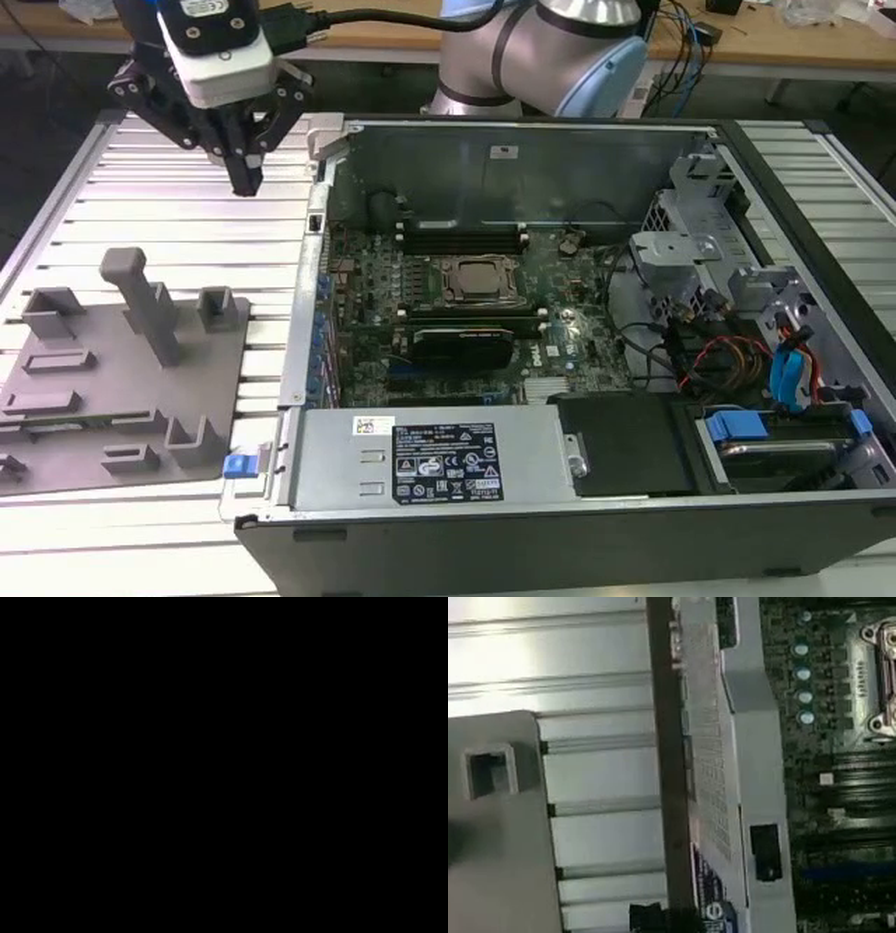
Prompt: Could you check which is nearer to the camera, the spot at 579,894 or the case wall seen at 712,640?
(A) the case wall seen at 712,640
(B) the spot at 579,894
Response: A

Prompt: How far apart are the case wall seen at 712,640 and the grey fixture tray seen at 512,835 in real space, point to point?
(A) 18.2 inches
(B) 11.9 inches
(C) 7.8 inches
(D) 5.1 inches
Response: C

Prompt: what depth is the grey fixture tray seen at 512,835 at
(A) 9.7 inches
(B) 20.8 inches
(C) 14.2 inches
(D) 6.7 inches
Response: C

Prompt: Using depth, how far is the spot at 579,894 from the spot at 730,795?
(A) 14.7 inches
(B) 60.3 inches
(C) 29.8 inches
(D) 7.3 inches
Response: D

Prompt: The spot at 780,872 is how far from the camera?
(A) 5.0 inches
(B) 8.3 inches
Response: B

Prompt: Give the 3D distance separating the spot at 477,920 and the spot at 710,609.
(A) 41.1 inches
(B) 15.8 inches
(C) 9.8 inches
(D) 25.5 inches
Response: C

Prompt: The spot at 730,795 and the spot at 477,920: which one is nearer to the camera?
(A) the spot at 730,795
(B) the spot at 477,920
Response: A

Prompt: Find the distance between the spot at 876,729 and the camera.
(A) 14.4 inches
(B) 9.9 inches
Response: A

